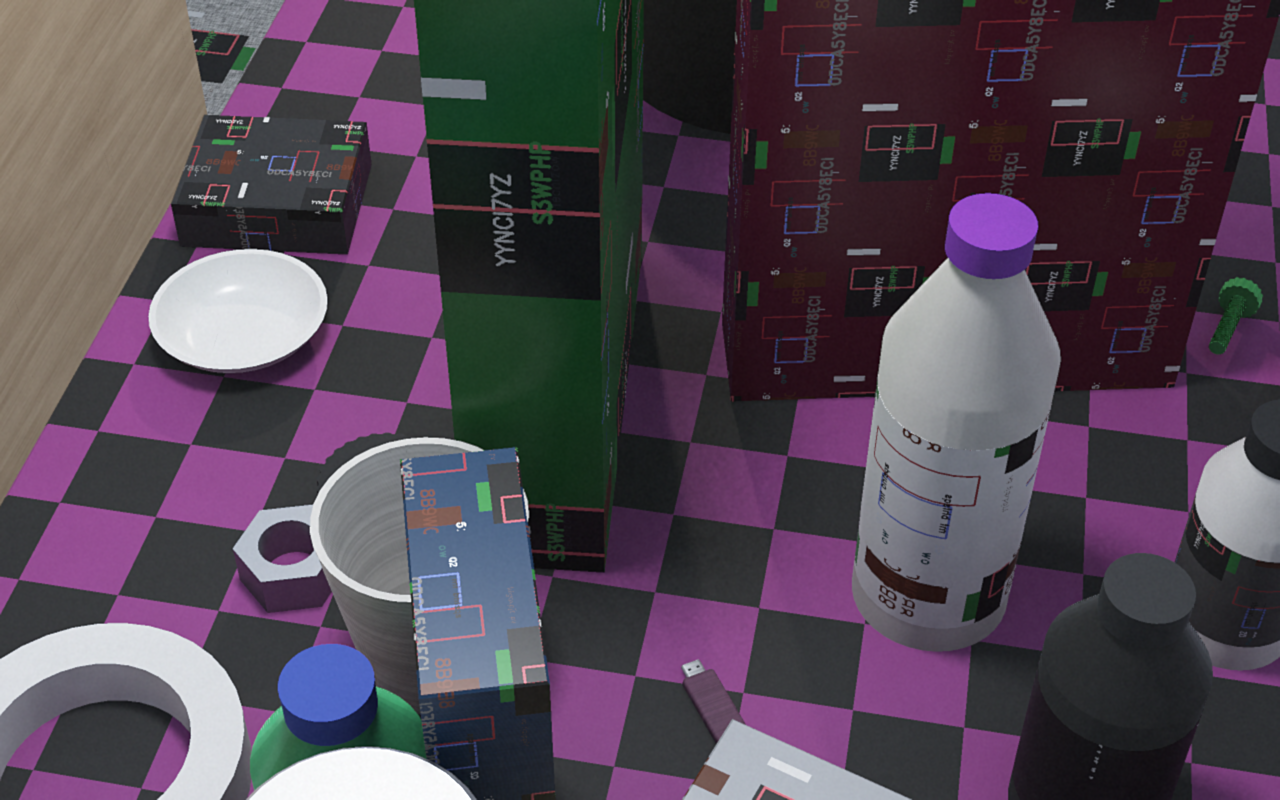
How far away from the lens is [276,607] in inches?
31.12

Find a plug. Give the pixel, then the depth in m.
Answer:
(709,698), 0.757 m

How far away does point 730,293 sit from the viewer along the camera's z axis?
0.862 metres

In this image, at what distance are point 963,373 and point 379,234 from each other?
37.8 centimetres

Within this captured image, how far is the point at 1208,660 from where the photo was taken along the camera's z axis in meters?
0.663

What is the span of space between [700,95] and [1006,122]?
265mm

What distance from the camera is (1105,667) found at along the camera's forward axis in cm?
64.6

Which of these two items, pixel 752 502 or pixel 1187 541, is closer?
pixel 1187 541

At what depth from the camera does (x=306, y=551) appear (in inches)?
32.05

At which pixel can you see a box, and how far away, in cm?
(478, 624), 57.0 cm

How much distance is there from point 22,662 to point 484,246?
24.7 cm

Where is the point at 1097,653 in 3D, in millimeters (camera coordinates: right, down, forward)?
(153, 85, 648)

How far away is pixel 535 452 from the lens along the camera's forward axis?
0.758 metres

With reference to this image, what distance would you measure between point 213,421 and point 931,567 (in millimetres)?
332

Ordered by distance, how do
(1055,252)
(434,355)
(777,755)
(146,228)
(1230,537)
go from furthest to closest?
(146,228) → (434,355) → (1055,252) → (1230,537) → (777,755)

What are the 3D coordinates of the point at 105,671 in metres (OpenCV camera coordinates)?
(-0.206, 0.105, 0.748)

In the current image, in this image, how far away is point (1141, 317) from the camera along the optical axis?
853 mm

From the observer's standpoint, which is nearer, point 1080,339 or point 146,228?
point 1080,339

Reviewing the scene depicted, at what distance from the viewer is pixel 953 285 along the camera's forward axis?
67.3cm
